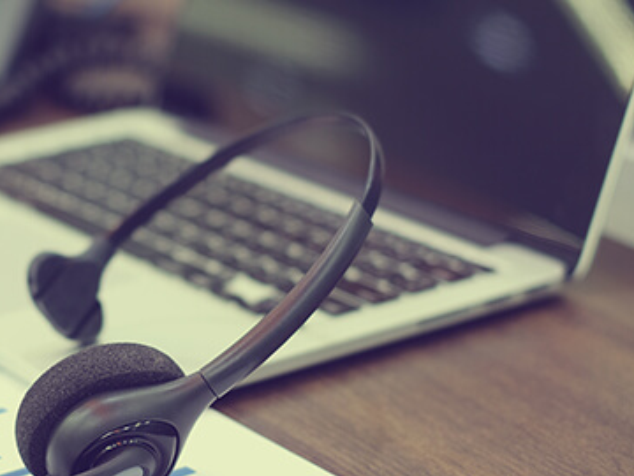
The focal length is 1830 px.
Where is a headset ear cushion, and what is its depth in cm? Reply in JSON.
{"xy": [81, 388], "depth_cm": 57.4}
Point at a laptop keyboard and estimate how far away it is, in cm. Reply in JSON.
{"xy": [221, 228], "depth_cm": 78.3}
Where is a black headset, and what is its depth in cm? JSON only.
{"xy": [108, 383], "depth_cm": 57.5}
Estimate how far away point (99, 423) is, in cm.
56.7
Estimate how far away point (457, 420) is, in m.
0.656
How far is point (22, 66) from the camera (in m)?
1.059
